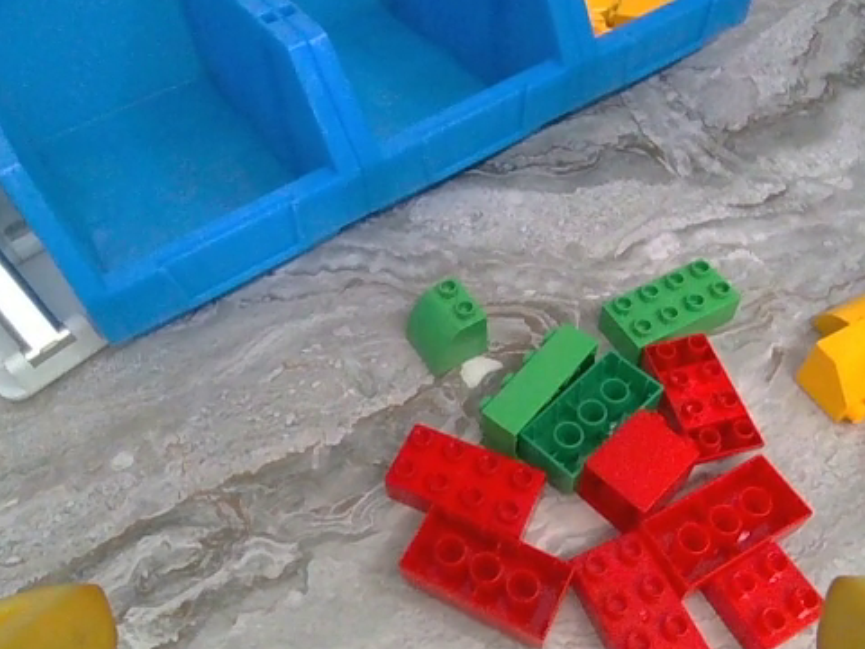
Prompt: Which way — right or left — should the gripper move to back off from the green plastic brick at pixel (613, 390)?
Response: left

Prompt: If the small green brick at pixel (449, 319) were picked up and set down at the green plastic brick at pixel (613, 390), which way would it have moved across the image: left or right?
Response: right

Prompt: If we drive the gripper forward 3.7 inches, do the fingertips stop short of the point where they'd be even with the green plastic brick at pixel (613, 390)? Write 1 for yes and 0 for no.
Response: 1

